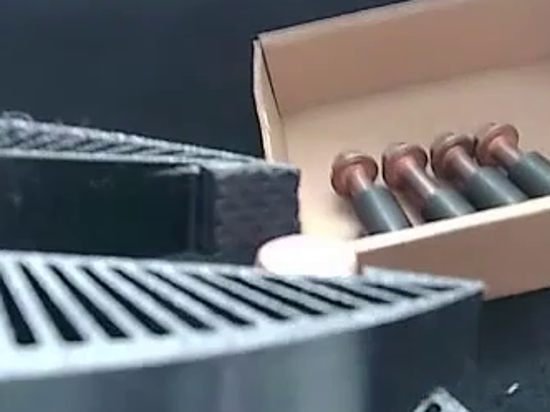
What distance is there between pixel (93, 229) and pixel (135, 55) (inches)?
Answer: Somewhere around 16.1 inches.
Depth to pixel (244, 169), please. Use inches.
Answer: The depth is 4.4 inches.
Find the depth of pixel (135, 55). Use inches.
Answer: Roughly 19.6 inches.
Distance, pixel (244, 169) to pixel (163, 86) (inches)?
Answer: That's roughly 14.1 inches.
From where this photo was taken, how far away is pixel (163, 86) (inches)?
Answer: 18.0 inches from the camera.
depth from camera for pixel (343, 68)
Use inches.
Answer: Maybe 14.6 inches.
What's the depth of pixel (241, 83) in this frame (inches)?
Answer: Roughly 17.3 inches.
Tell me the distance between the camera and pixel (93, 229). Use inches.
Answer: Depth: 4.2 inches.
